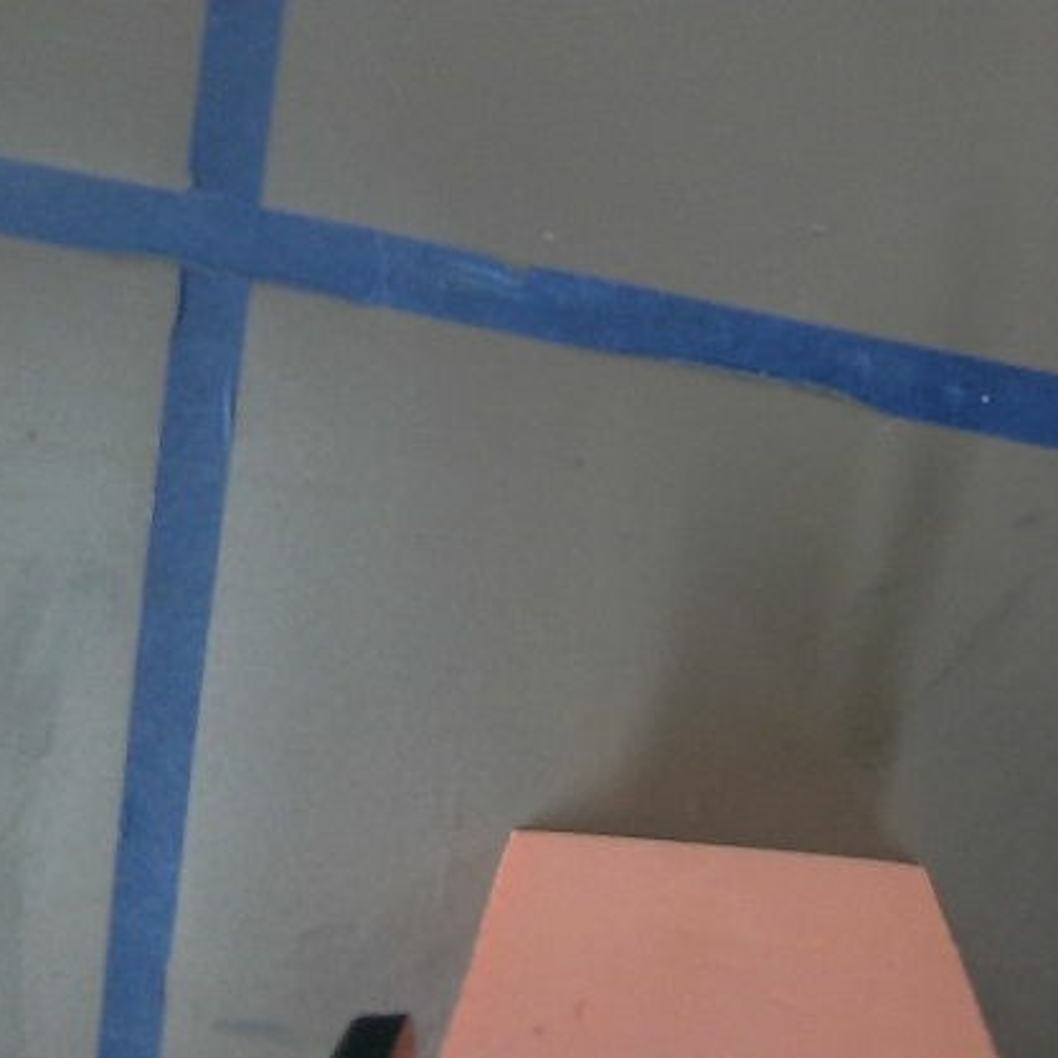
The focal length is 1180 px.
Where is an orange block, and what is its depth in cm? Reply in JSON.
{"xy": [701, 1028], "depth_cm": 12.7}
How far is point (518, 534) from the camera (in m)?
0.17
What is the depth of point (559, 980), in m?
0.13
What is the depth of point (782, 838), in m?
0.17
